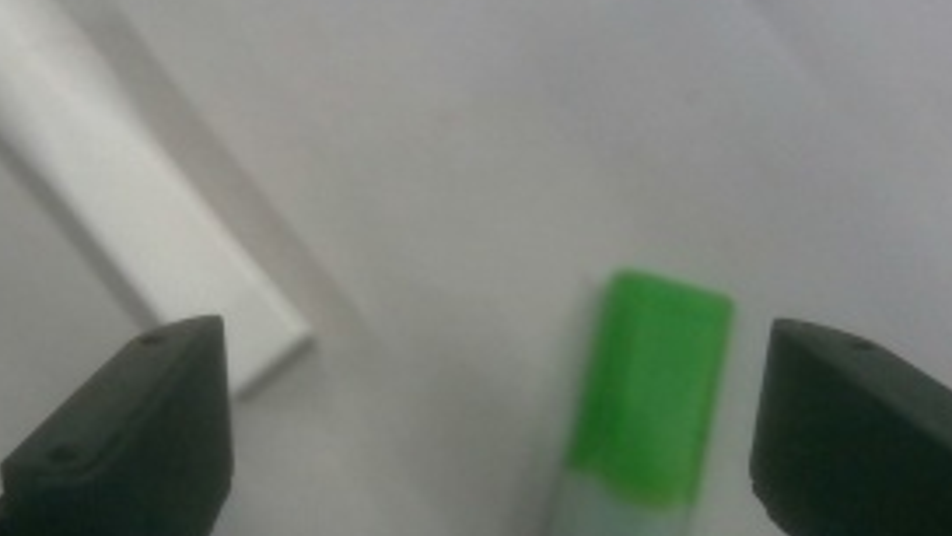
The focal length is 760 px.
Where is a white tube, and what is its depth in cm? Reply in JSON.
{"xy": [103, 173], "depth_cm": 13.2}
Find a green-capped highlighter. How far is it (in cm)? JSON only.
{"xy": [635, 415], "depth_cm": 13.3}
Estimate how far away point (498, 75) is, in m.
0.161
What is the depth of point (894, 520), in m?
0.074
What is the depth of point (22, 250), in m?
0.150
